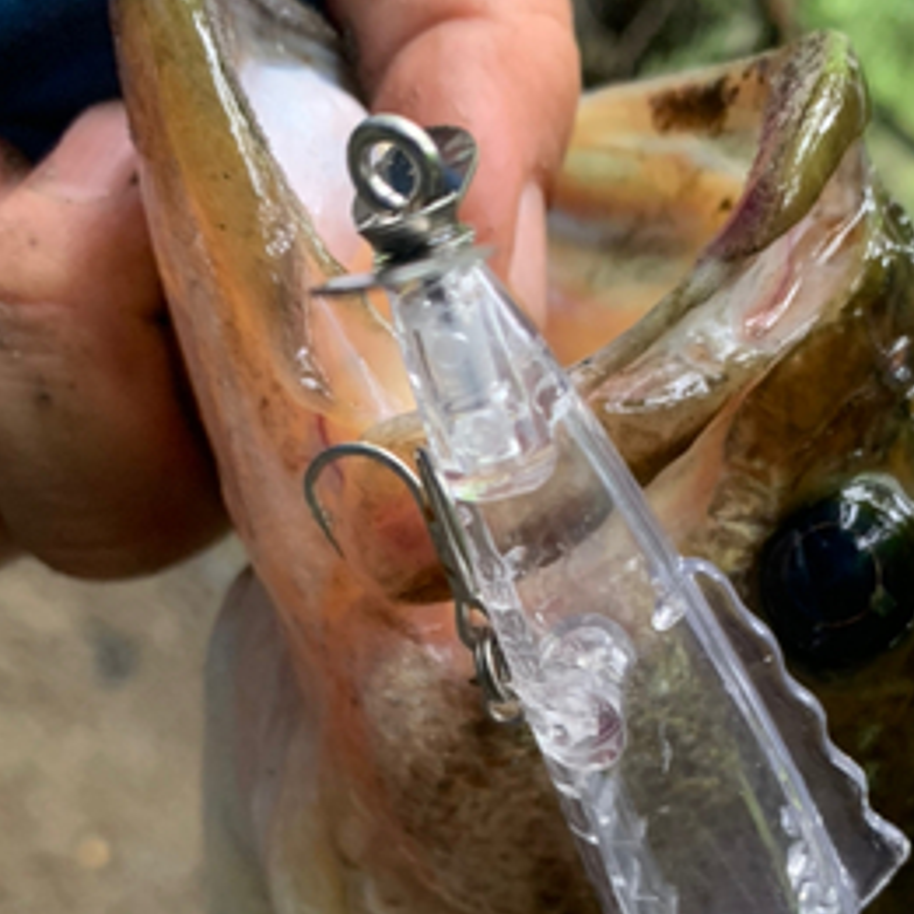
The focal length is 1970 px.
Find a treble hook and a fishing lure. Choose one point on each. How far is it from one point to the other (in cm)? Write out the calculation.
Treble hook: at (446, 555), depth ≈ 13.9 cm
Fishing lure: at (656, 747), depth ≈ 14.6 cm
Difference in the image plane ≈ 2.1 cm
Depth difference = 14.6 - 13.9 = 0.7 cm
Total distance = sqrt(difference in the image plane^2 + depth difference^2) = sqrt(2.1^2 + 0.7^2) = 2.2 cm
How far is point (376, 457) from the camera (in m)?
0.139
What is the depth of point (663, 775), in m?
0.147
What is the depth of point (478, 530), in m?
0.136
